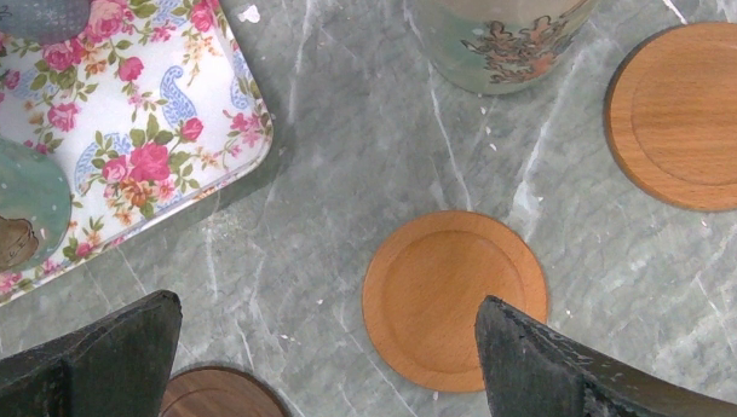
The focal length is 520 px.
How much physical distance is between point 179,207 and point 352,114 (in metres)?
0.105

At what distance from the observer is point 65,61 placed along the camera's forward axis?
0.308 m

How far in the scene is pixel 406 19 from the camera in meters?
0.288

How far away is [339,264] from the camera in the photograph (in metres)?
0.275

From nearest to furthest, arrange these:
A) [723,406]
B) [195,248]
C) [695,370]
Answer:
[723,406], [695,370], [195,248]

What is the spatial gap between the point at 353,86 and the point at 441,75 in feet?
0.153

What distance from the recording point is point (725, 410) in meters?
0.071

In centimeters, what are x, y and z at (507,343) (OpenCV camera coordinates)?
(3.2, 3.1, 11.9)

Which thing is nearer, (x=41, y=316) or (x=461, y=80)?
(x=461, y=80)

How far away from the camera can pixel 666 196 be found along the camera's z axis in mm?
251

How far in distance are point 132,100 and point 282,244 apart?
0.404 ft

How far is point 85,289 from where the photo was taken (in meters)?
0.292

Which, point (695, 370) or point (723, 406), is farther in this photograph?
point (695, 370)

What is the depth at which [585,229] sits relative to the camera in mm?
261

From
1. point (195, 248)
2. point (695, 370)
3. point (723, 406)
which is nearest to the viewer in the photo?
point (723, 406)

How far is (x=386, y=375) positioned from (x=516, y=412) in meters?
0.159

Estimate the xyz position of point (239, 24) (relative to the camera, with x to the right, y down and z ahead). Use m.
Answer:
(-0.074, -0.105, 0.301)

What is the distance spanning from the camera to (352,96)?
286 millimetres

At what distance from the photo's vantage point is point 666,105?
25.8cm

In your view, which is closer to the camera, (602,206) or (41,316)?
(602,206)

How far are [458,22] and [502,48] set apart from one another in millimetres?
24

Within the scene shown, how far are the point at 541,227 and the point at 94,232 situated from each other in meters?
0.245

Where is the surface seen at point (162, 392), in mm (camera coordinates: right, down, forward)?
(-54, 48, 132)
